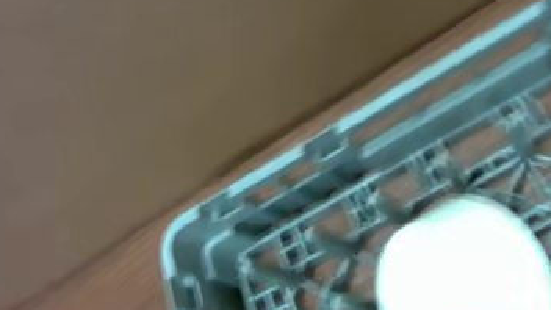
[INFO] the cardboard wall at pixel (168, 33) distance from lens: 0.367 m
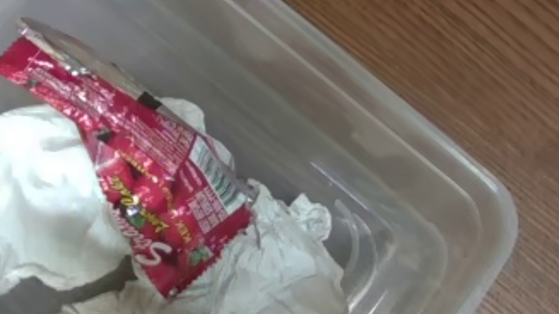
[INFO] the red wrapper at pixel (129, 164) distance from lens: 0.252 m
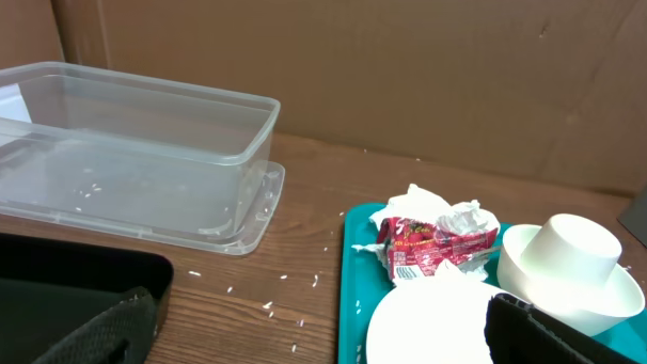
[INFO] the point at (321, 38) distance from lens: 0.539 m
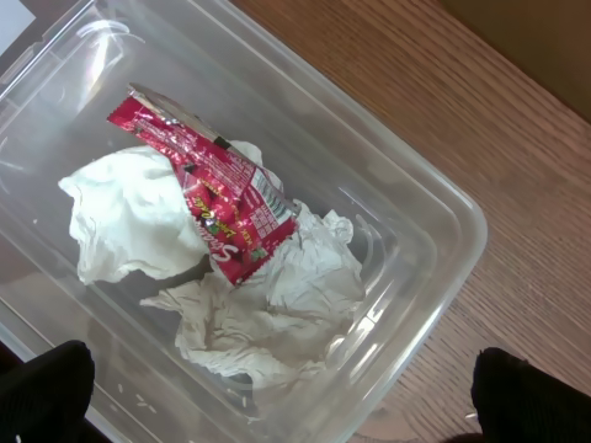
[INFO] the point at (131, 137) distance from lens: 0.291 m
